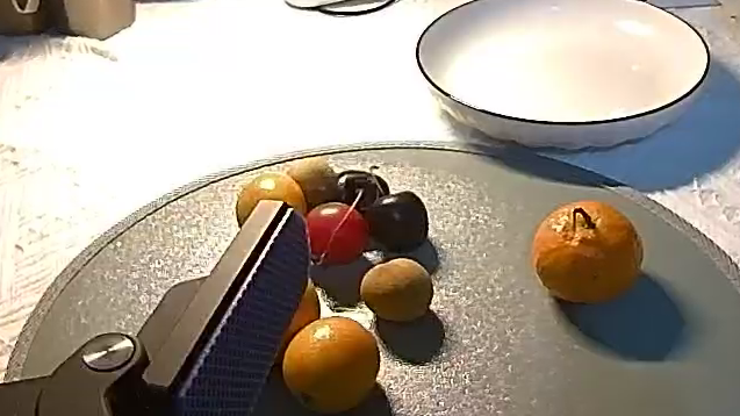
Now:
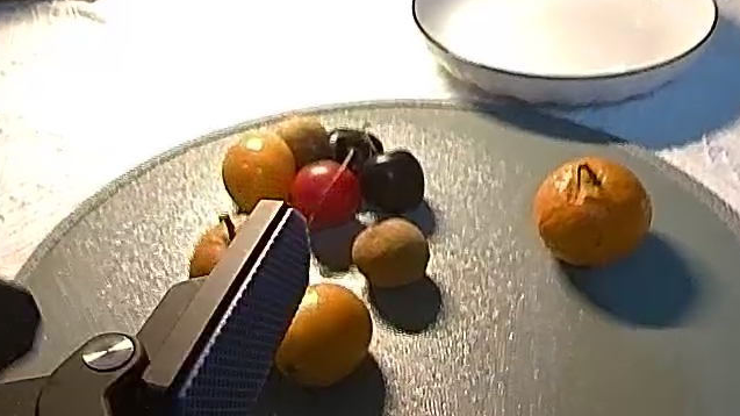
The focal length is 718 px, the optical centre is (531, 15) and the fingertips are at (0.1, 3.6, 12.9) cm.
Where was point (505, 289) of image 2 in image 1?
[505, 324]
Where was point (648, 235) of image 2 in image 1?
[640, 274]
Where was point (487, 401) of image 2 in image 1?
out of view
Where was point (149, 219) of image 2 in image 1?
[165, 253]
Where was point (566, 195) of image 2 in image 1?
[562, 237]
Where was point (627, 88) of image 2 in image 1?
[623, 133]
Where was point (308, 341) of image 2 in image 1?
[320, 370]
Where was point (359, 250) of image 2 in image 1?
[367, 286]
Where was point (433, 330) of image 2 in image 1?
[437, 362]
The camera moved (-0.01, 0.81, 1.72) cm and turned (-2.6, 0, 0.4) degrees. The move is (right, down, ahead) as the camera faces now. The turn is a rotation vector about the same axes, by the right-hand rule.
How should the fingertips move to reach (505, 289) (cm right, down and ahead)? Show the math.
Match in image 1: (505, 324)
Lens distortion: too large to triangulate
Depth: about 25.6 cm
Right of the camera: about -1.0 cm
Down from the camera: about 10.3 cm
From the fingertips = (right, down, depth) - fingertips = (-1.0, 10.3, 25.6) - (0.1, 3.6, 12.9) = (-1.1, 6.7, 12.7) cm
Would the fingertips close on that exact spot? no
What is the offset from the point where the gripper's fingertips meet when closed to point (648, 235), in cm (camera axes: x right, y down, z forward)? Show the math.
Match in image 1: (640, 274)
Lens distortion: too large to triangulate
Depth: about 28.1 cm
Right of the camera: about 4.8 cm
Down from the camera: about 9.0 cm
From the fingertips = (right, down, depth) - fingertips = (4.8, 9.0, 28.1) - (0.1, 3.6, 12.9) = (4.7, 5.4, 15.2) cm
Would the fingertips close on that exact spot? no
